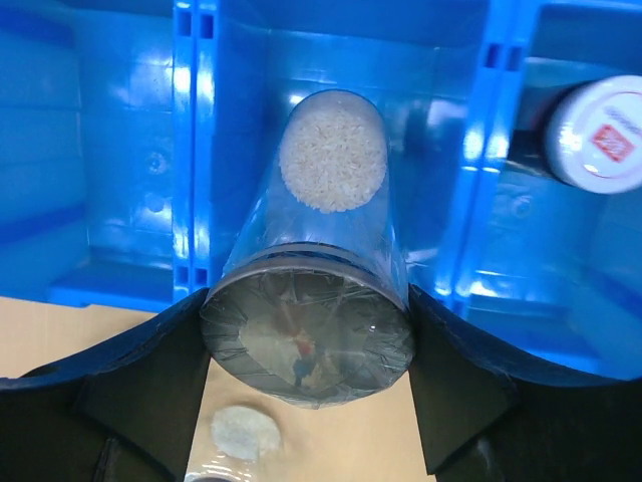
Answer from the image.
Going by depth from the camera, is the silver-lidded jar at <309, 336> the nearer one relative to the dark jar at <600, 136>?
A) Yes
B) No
A
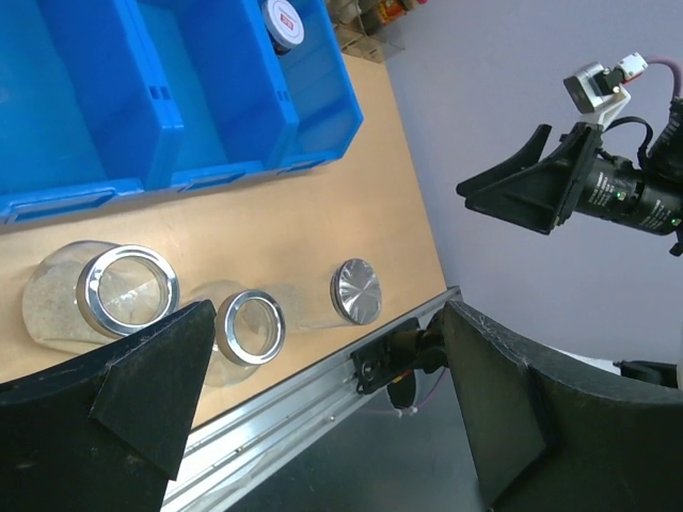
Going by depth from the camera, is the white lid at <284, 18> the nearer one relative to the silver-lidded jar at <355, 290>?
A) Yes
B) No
B
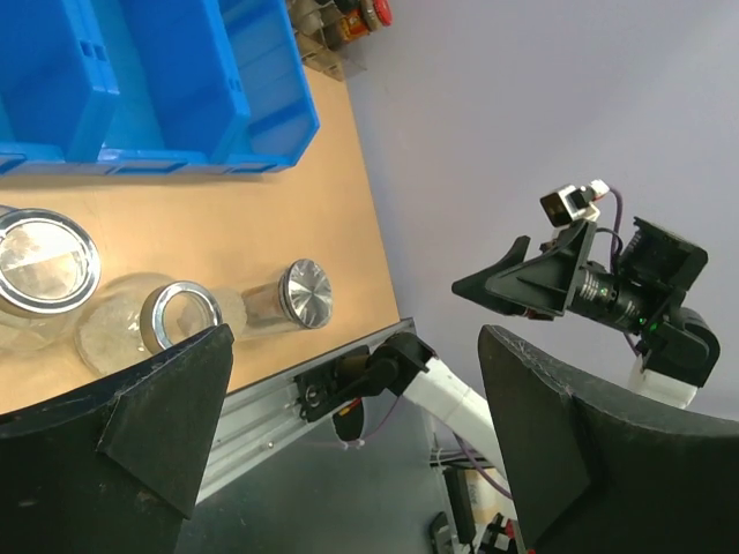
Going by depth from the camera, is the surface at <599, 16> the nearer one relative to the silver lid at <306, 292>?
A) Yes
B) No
B
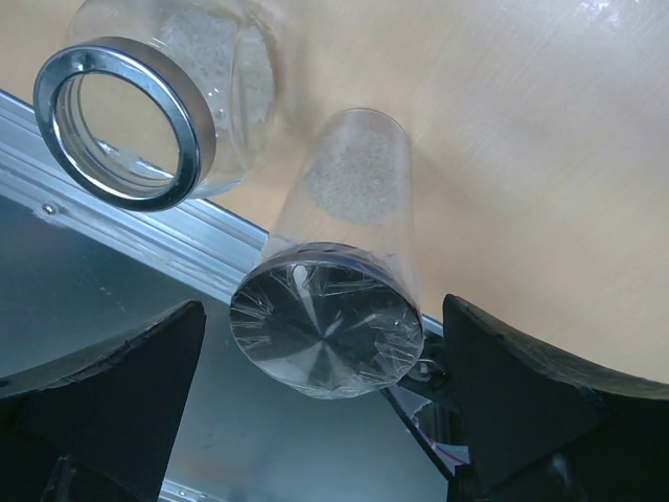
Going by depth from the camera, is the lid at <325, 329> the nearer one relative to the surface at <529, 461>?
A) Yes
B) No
B
